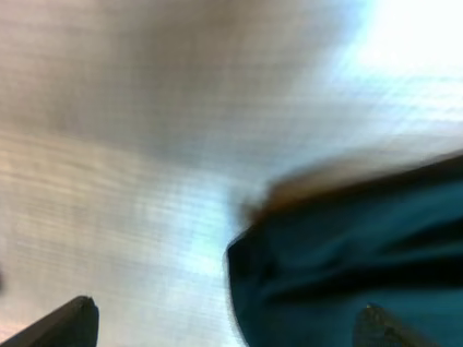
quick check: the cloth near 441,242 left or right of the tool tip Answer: right
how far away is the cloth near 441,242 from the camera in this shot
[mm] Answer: 173 mm
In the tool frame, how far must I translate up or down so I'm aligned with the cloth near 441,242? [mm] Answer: down by 27 mm
